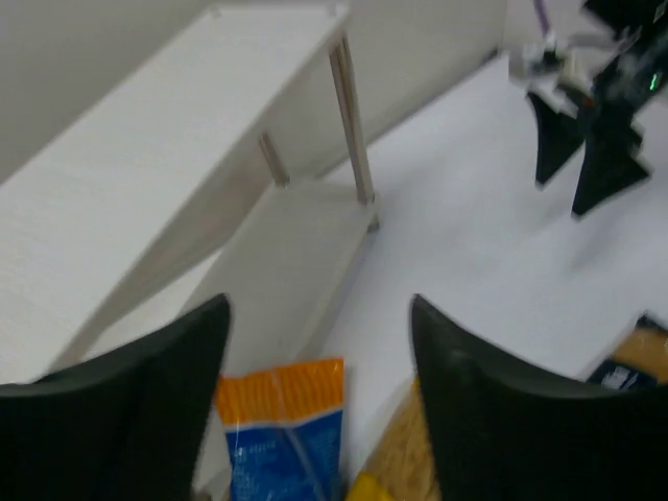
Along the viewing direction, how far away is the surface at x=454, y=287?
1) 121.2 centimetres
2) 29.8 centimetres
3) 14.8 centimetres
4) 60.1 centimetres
4
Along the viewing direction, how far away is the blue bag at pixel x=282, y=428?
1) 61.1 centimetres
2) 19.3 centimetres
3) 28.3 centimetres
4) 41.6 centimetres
4
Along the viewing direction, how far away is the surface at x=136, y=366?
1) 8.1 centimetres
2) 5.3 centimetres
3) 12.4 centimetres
1
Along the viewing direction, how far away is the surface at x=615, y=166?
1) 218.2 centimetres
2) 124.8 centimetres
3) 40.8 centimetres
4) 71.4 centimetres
3
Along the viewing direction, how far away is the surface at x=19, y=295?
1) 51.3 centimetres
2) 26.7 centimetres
2
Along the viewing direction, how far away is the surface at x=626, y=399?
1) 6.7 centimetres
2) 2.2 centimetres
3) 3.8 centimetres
3
